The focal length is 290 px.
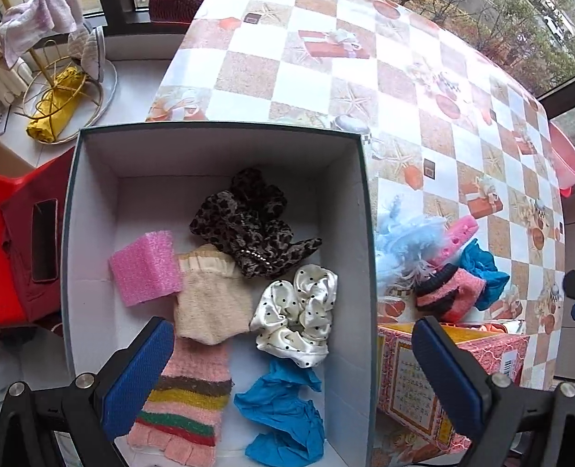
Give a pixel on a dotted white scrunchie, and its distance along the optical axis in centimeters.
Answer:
(299, 314), 22.7 centimeters

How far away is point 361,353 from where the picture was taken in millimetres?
187

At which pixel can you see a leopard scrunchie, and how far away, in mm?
(248, 223), 234 mm

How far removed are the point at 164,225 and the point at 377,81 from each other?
0.316 metres

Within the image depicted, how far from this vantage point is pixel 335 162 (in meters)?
0.233

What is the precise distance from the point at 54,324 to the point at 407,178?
2.140ft

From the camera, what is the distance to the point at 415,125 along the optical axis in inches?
13.03

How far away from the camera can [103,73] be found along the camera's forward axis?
2.280 ft

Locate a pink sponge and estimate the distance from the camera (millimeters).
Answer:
(144,267), 185 millimeters

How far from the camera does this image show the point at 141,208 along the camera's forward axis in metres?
0.241

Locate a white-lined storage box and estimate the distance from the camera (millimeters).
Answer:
(225, 140), 192 millimeters

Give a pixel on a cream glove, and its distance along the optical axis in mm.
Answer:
(211, 297), 208 mm

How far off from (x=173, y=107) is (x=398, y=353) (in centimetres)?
31.8

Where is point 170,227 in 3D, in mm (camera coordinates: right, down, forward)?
(-107, -5, 244)

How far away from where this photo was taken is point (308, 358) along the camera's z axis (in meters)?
0.205

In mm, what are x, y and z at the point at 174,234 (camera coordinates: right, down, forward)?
(-103, 1, 244)

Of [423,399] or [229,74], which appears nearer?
[423,399]

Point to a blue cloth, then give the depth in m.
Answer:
[283, 422], 0.210 m

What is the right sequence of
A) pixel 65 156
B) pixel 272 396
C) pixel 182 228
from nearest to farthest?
pixel 272 396 < pixel 182 228 < pixel 65 156

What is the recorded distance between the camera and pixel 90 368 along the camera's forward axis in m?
0.150

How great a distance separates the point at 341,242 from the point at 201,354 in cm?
14.8

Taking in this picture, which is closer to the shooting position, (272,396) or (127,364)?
(127,364)

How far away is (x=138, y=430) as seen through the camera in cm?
18.8
